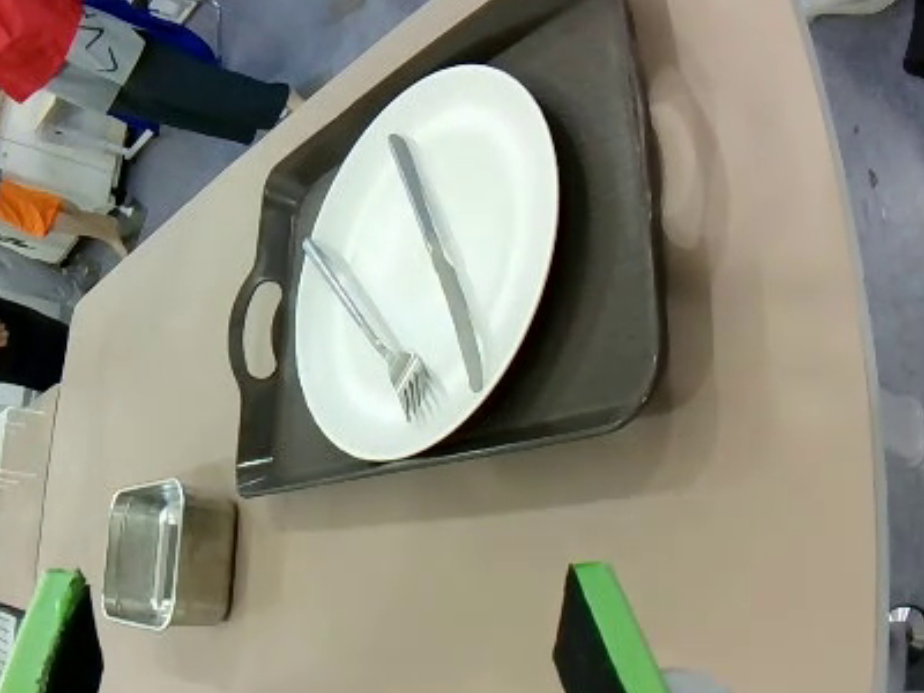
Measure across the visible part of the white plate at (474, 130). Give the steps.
Physical size ≈ 25.2 cm
Edge pixels: (362, 455), (491, 70)
Size in the image = √((491 − 362)² + (455 − 70)²) = 406 px
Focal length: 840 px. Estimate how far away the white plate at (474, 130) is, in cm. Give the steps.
Distance = focal length × physical size / size in the image = 840 × 25.2 / 406 = 52.1 cm
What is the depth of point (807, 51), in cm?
32.8
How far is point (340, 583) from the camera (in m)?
0.547
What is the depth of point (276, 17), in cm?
328.2
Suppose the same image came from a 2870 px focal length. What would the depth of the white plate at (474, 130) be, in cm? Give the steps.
Distance = focal length × physical size / size in the image = 2870 × 25.2 / 406 = 178.1 cm
